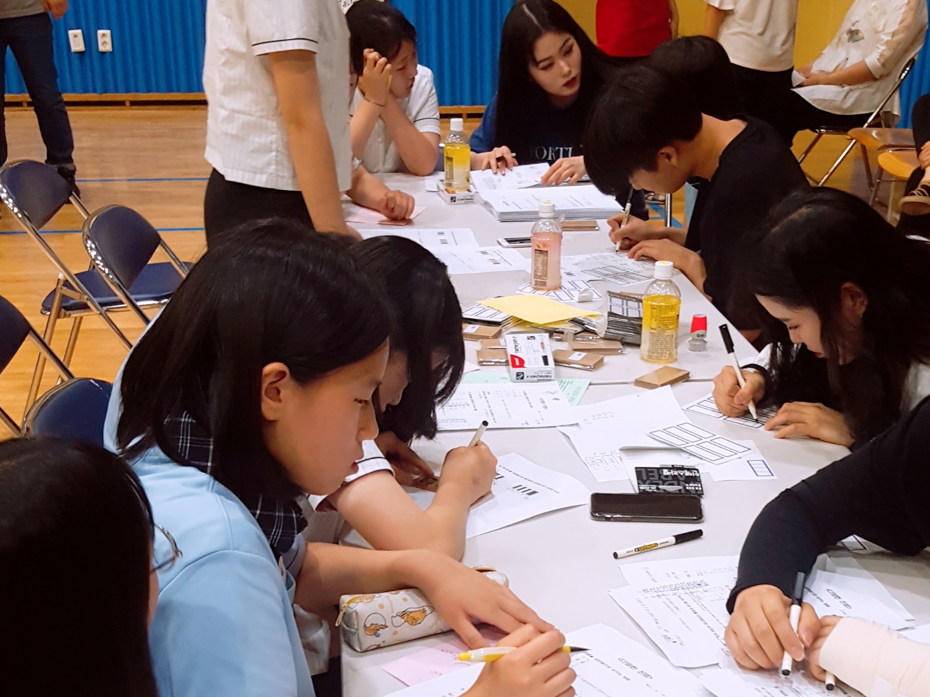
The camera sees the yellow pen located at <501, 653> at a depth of 145 cm.
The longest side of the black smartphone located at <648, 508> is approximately 14 cm.
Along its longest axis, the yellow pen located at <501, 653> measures 12 cm.
